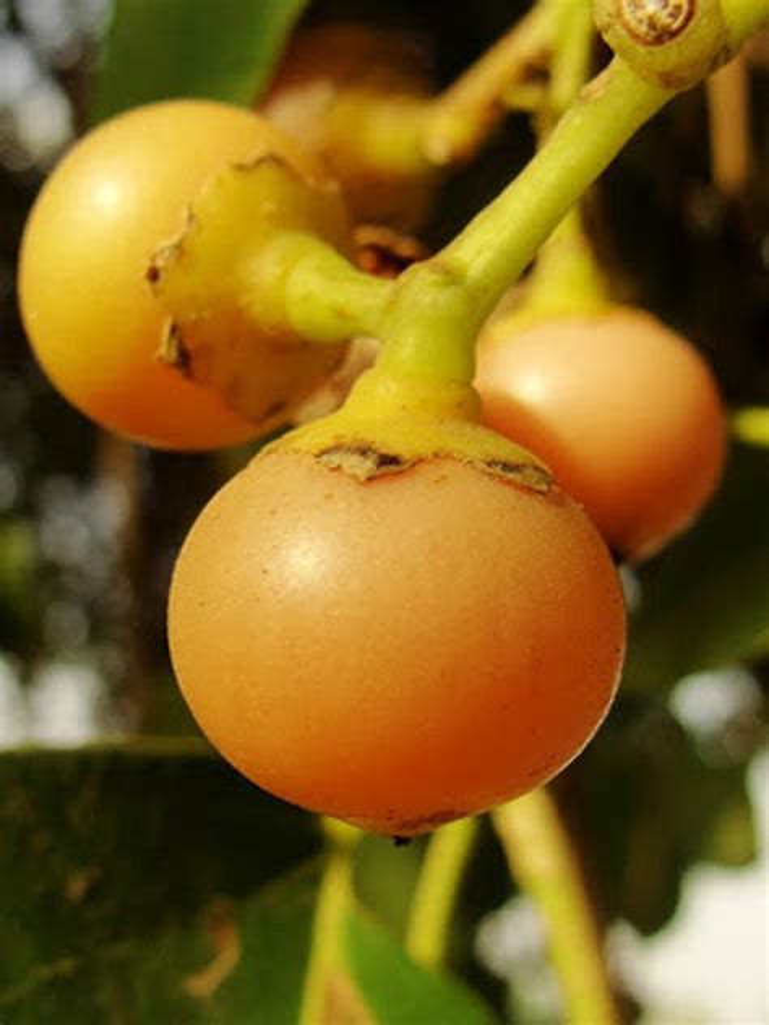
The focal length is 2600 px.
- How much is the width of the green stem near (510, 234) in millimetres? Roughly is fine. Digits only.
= 2
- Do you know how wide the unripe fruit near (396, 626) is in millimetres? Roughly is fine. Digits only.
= 15
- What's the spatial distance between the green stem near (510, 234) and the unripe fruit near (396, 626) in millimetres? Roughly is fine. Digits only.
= 15
